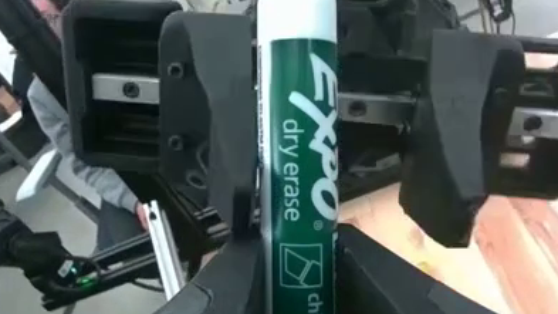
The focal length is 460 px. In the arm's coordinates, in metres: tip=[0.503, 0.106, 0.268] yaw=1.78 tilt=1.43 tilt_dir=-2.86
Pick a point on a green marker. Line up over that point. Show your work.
Green marker: at (293, 186)
Going straight down, the gripper lands at: (296, 238)
Error right in the picture ≈ 0.007 m
Error up in the picture ≈ -0.010 m (measured parallel to the ground, though from here the point appears above the landing spot)
Picture right, in the arm's axes = (cos(yaw), sin(yaw)) = (cos(1.78), sin(1.78)) = (-0.208, 0.978)
Picture up, in the arm's axes = (-sin(yaw), cos(yaw)) = (-0.978, -0.208)
Move = error right * picture right + error up * picture up = 0.007 * (-0.208, 0.978) + (-0.010) * (-0.978, -0.208) = (0.008, 0.009) m
New position = tip + move = (0.503, 0.106) + (0.008, 0.009) = (0.511, 0.115) m
Distance to move = sqrt(0.008^2 + 0.009^2) = 0.012 m
Lined up before moving (within 0.02 m)? 0.012 < 0.02, so yes
